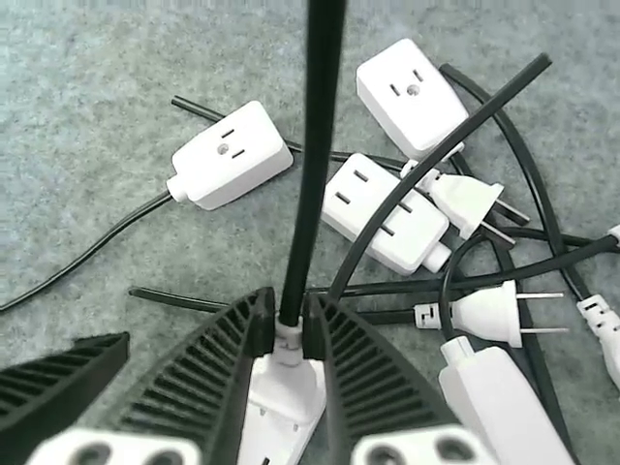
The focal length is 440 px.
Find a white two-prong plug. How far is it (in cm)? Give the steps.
Location: (466, 199)
Endpoints: (452, 224), (499, 184)
Apparent size = √((499 - 452)² + (224 - 184)²) = 62 px
Physical size ≈ 2.4 cm
Distance = focal length · physical size / apparent size = 440 · 2.4 / 62 = 17.0 cm
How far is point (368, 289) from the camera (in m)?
0.19
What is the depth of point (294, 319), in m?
0.13
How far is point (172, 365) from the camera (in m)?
0.10
